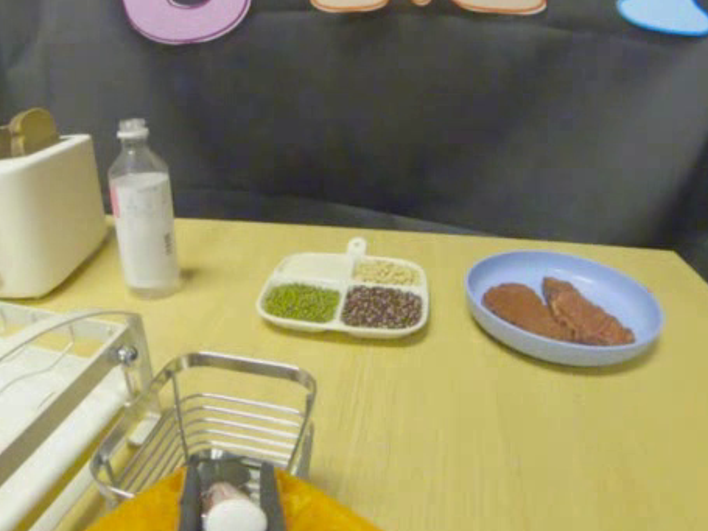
the spot at pixel column 92, row 52 z-depth = 750 mm.
the spot at pixel column 567, row 425 z-depth = 339 mm.
the spot at pixel column 2, row 139 z-depth = 468 mm.
the spot at pixel column 66, row 463 z-depth = 236 mm.
the spot at pixel column 245, row 329 z-depth = 463 mm.
the spot at pixel column 196, row 274 z-depth = 563 mm.
camera-to-spot at pixel column 58, row 11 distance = 716 mm.
